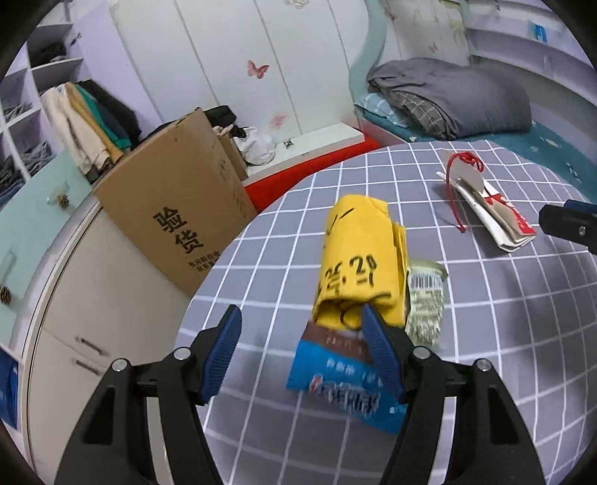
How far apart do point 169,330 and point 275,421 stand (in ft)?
2.942

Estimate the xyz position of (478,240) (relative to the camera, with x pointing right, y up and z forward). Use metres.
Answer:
(0.155, 0.008, 0.156)

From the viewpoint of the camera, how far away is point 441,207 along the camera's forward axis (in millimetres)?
193

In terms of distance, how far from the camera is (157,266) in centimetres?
84.7

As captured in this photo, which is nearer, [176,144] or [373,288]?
[373,288]

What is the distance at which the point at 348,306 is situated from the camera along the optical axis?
0.150m

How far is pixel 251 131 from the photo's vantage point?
1.084 metres

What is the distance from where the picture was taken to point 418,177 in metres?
0.232

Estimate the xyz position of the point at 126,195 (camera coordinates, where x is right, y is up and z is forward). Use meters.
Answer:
(-0.588, 0.186, 0.602)

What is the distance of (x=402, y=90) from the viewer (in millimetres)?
799

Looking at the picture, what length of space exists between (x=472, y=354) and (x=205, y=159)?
0.742m

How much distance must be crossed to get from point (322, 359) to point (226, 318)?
0.065 meters

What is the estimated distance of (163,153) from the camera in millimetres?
556

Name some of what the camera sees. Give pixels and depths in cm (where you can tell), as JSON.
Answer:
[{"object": "blue snack wrapper", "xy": [343, 388], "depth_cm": 10.9}, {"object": "red cord", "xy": [449, 191]}, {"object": "pale green wrapper", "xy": [425, 302], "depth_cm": 13.7}, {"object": "folded yellow bag", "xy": [355, 261], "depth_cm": 13.2}, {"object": "tall cardboard box", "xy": [175, 209], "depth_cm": 70.1}, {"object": "grey checked tablecloth", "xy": [504, 336]}]

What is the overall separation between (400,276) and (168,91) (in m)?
1.423

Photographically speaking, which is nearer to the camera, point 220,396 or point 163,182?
point 220,396

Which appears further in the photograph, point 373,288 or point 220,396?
point 220,396

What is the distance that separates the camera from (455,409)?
3.48 inches
